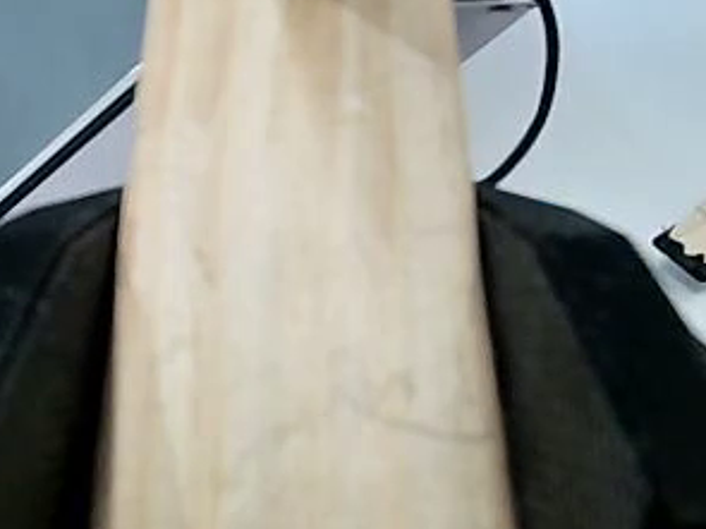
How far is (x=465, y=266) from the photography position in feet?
0.26

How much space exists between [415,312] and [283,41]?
0.117 ft

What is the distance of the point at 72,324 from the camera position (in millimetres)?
67

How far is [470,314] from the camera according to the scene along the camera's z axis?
0.08m

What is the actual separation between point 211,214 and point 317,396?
22mm

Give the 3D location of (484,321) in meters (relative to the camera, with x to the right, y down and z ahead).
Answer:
(0.013, 0.006, 0.077)

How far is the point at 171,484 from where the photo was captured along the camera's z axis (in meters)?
0.07

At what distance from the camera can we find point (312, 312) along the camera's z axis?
0.248 feet

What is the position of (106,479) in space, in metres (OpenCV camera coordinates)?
(-0.024, 0.021, 0.070)

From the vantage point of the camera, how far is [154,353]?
0.07 meters

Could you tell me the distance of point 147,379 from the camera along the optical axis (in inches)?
2.86

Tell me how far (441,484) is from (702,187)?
0.38m

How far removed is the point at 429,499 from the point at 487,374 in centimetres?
1.3

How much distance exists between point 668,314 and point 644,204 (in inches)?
15.04

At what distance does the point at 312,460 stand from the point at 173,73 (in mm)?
47

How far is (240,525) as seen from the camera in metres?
0.07

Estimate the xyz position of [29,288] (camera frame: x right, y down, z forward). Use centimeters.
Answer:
(-2.9, 0.2, 6.3)

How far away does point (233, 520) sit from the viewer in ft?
0.23
